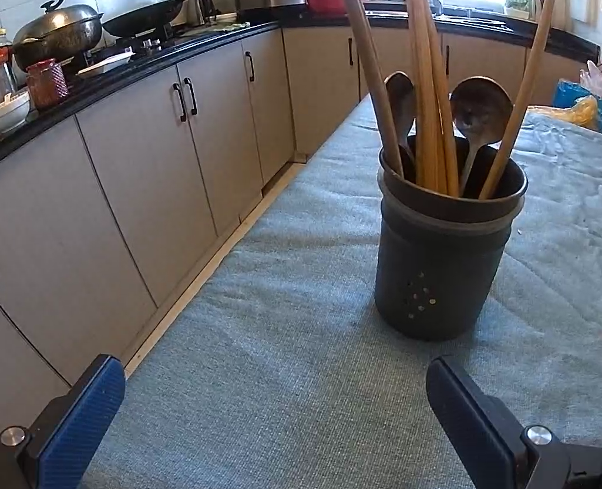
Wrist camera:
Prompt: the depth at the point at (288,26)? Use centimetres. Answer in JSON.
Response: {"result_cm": 144.7}

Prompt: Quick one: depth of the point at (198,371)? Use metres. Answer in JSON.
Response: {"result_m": 0.197}

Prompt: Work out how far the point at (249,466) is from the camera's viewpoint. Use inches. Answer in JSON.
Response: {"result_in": 6.0}

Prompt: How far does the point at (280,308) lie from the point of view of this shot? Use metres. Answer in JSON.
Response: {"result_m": 0.233}

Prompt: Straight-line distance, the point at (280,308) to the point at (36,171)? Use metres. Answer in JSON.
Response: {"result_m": 0.696}

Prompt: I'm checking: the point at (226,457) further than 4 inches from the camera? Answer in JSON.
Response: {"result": true}

